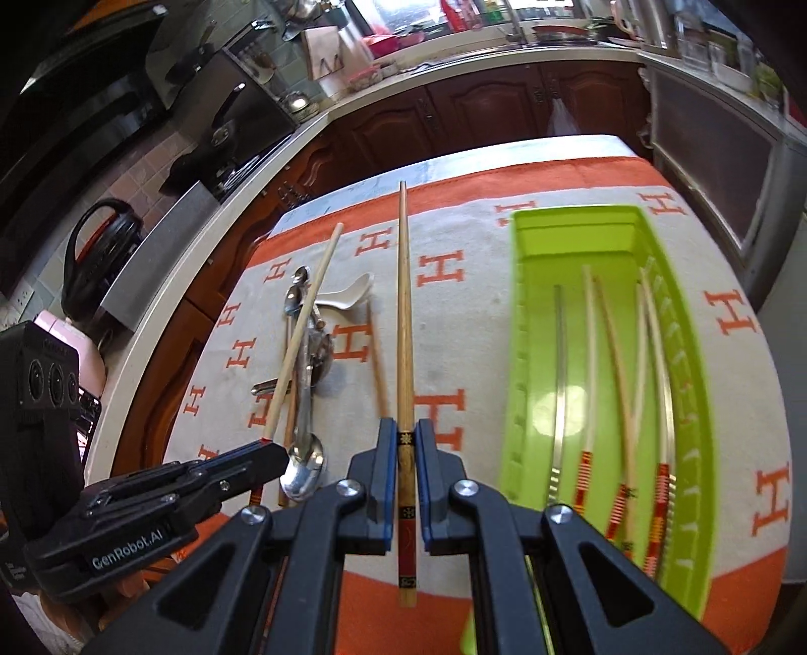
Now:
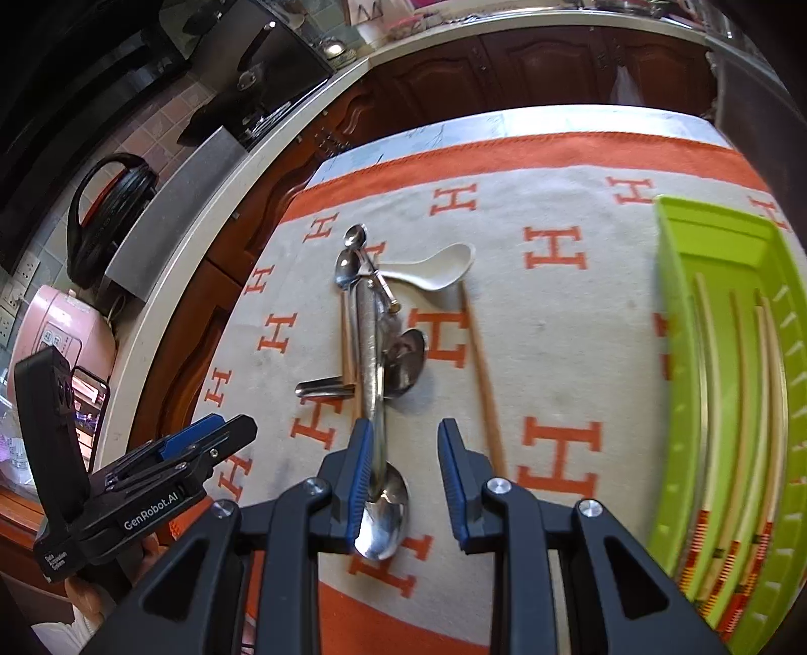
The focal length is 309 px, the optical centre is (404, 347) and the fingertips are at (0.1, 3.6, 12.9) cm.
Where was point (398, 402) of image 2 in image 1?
[320, 391]
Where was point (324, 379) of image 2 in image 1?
[271, 380]
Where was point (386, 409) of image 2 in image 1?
[312, 397]
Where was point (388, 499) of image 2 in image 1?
[315, 459]
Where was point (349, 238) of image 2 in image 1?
[296, 277]
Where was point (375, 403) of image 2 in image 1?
[305, 393]
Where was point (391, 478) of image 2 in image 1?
[315, 444]
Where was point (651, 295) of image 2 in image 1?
[514, 292]
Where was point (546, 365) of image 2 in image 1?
[425, 352]
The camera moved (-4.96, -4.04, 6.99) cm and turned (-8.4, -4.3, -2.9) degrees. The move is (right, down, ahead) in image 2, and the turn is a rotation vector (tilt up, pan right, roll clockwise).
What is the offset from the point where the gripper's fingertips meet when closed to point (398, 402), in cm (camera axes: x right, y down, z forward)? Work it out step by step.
In image 1: (320, 391)
Lens distortion: small
Corrected for the turn = (320, 391) rotated by (8.4, 4.3, 2.9) degrees = (344, 341)
Parallax in y = 341 - 402 = -61 px
Pixels from centre = 341 - 347 = -6 px
Depth = (focal length * move down - pixels from centre * move ahead) / parallax = (309 * (-4.04) - (-6) * 6.99) / (-61) = (-1248.36 - (-41.94)) / (-61) = -1206.42 / (-61) = 19.8 cm
Right of the camera = (x - centre x) * depth / focal length = (398 - 404) * 19.8 / 309 = -0.4 cm
Down from the camera = (y - centre y) * depth / focal length = (402 - 347) * 19.8 / 309 = 3.5 cm
From the fingertips = (right, down, depth) - fingertips = (-0.4, 3.5, 19.8) - (0.1, 3.6, 12.9) = (-0.5, -0.1, 6.9) cm
Would closing now pinch that exact spot? no
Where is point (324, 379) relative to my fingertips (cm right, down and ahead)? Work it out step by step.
In image 1: (271, 380)
Lens distortion: small
Corrected for the turn = (271, 380) rotated by (8.4, 4.3, 2.9) degrees = (298, 328)
Parallax in y = 328 - 379 = -51 px
Pixels from centre = 328 - 347 = -19 px
Depth = (focal length * move down - pixels from centre * move ahead) / parallax = (309 * (-4.04) - (-19) * 6.99) / (-51) = (-1248.36 - (-132.81)) / (-51) = -1115.55 / (-51) = 21.9 cm
Right of the camera = (x - centre x) * depth / focal length = (324 - 404) * 21.9 / 309 = -5.7 cm
Down from the camera = (y - centre y) * depth / focal length = (379 - 347) * 21.9 / 309 = 2.3 cm
From the fingertips = (right, down, depth) - fingertips = (-5.7, 2.3, 21.9) - (0.1, 3.6, 12.9) = (-5.8, -1.3, 9.0) cm
Would closing now pinch that exact spot? no
